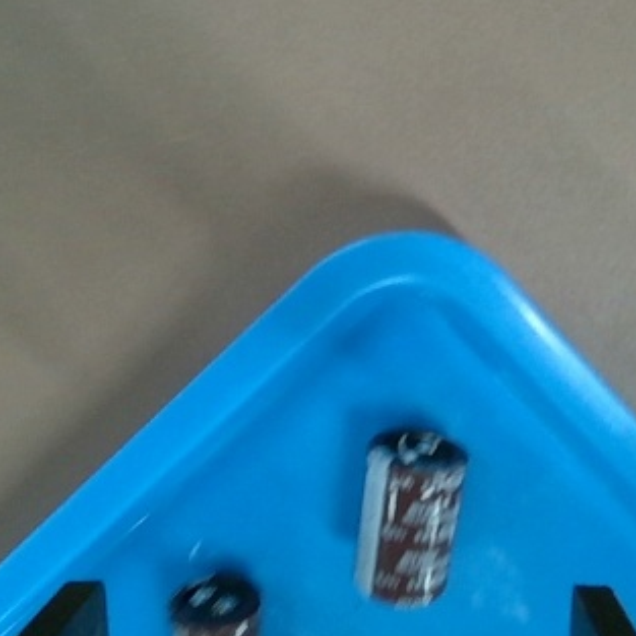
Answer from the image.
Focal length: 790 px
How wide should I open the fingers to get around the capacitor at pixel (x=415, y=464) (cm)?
2.8cm
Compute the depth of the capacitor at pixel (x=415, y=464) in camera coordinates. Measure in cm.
22.7cm
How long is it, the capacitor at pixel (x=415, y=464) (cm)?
5.4cm
